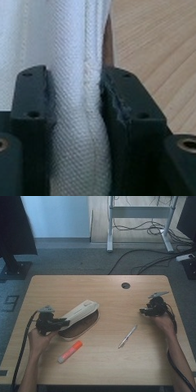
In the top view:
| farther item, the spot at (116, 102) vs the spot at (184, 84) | spot at (184, 84) |
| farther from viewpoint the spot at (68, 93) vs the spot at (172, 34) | spot at (172, 34) |
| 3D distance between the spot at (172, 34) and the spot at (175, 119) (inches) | 3 |
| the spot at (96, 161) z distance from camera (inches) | 4 |
